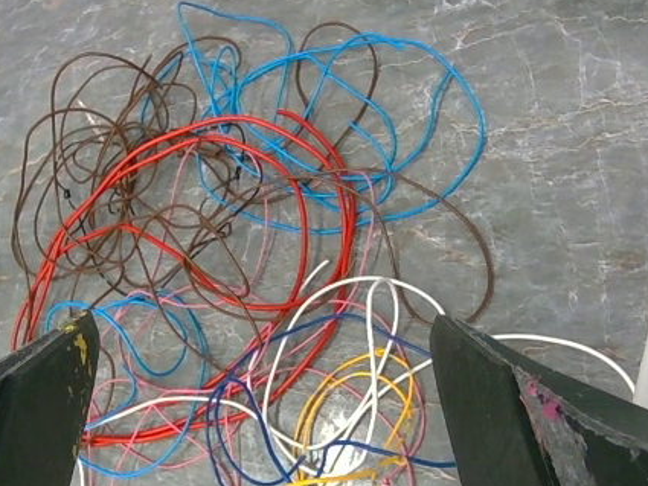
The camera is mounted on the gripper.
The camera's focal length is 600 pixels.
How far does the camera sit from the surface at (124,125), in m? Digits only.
0.423
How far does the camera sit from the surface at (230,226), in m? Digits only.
0.355
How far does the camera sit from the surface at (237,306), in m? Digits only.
0.334
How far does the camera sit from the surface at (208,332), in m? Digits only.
0.333
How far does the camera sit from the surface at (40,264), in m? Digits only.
0.380
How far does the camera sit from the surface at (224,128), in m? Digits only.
0.380
